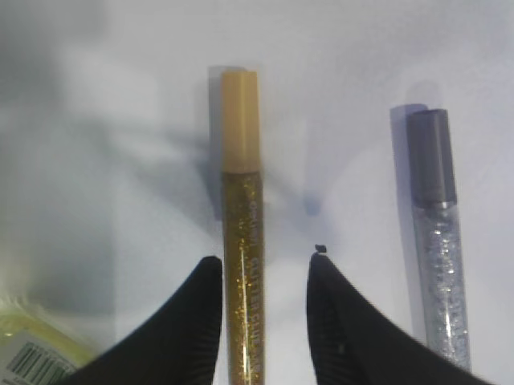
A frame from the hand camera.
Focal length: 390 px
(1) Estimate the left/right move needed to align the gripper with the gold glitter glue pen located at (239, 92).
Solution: 0.8 cm to the left
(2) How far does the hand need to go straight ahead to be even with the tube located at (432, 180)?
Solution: 2.4 cm
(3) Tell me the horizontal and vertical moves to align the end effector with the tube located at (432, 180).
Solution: 5.6 cm to the right / 2.4 cm up
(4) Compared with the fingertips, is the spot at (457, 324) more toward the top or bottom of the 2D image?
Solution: bottom
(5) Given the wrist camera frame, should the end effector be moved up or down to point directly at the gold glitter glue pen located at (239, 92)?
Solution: up
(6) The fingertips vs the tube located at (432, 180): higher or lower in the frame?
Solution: lower
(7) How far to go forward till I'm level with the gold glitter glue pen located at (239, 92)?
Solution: 2.7 cm
